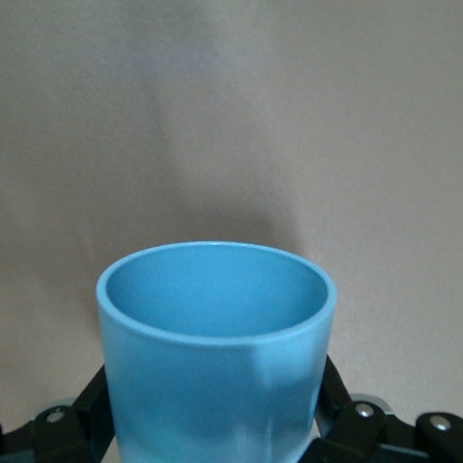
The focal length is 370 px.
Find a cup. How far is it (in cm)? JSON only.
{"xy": [215, 327], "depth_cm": 16.1}
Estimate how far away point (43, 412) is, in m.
0.112
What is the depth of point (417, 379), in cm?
19.2
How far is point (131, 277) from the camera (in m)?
0.139
